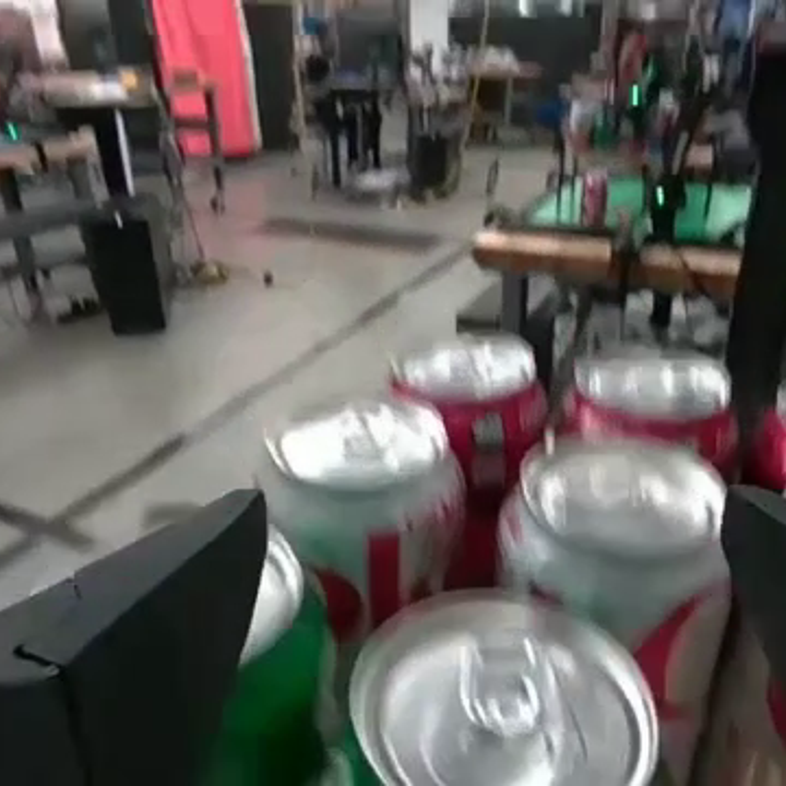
Which side, right or left, should the arm veer to deliberately nudge the red can at (647, 396)?
A. right B. left
A
If the two objects were slid sideways until they lined up along the camera's line of sight, which would block the other from view, the red can at (647, 396) or the green can at (280, 712)?
A. the green can B. the red can
A
To help a person at the camera spot the green can at (280, 712), should I tell them it's left or right of the red can at (647, 396)?
A. left B. right
A
Suppose a haze effect is added that grows stronger toward the top of the picture; which of the green can at (280, 712) or the red can at (647, 396) looks hazier?
A. the green can B. the red can
B
